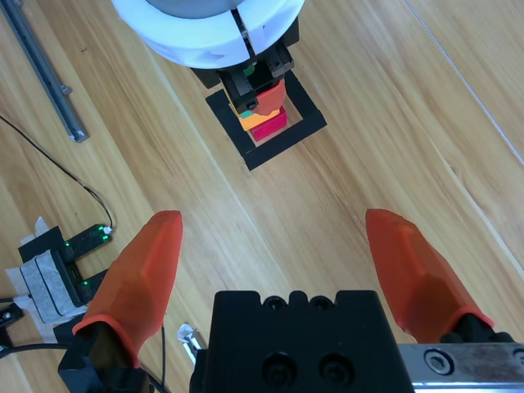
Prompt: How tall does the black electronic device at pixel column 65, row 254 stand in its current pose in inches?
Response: 0.7

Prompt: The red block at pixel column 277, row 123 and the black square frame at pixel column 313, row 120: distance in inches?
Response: 1.8

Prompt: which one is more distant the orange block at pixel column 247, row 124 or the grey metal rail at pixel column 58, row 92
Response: grey metal rail

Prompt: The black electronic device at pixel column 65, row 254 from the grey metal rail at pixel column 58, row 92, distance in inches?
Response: 7.4

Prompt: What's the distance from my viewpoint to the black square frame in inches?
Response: 14.3

